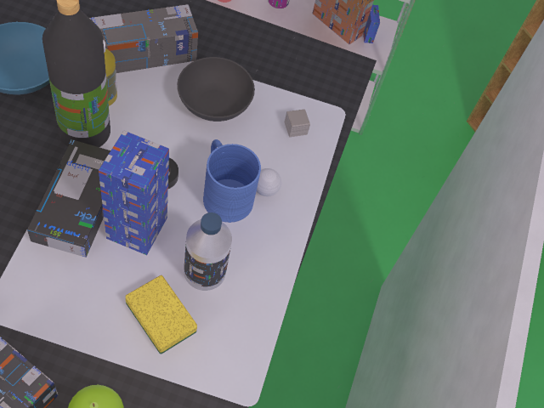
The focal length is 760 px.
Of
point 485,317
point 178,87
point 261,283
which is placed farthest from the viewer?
point 178,87

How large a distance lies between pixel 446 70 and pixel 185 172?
167.1 centimetres

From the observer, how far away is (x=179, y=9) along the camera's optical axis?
139.9 centimetres

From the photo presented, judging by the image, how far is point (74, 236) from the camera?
3.855 feet

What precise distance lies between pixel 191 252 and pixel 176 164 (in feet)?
0.766

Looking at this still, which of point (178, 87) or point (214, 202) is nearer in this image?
point (214, 202)

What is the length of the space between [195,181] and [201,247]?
0.231 m

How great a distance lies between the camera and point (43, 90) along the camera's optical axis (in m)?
1.361

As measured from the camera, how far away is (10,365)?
40.98 inches

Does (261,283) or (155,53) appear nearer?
(261,283)

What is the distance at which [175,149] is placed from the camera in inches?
52.50

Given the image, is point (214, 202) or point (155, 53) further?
point (155, 53)

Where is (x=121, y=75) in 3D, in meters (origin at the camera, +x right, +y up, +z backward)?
(-0.277, 0.238, -1.402)

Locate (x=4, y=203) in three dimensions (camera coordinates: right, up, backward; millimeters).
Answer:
(-435, 1, -1236)

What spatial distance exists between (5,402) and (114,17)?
0.701m

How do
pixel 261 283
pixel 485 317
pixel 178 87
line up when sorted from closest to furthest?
1. pixel 485 317
2. pixel 261 283
3. pixel 178 87

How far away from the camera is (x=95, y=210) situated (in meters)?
1.203

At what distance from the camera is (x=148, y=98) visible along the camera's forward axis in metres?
1.383

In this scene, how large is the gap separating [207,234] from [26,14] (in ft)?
2.170

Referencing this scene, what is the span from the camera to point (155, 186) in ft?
3.592

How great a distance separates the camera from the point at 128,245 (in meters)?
1.215

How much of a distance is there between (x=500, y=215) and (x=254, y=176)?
0.396m

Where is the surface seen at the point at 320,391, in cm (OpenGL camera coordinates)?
(13.3, -50.9, -206.2)
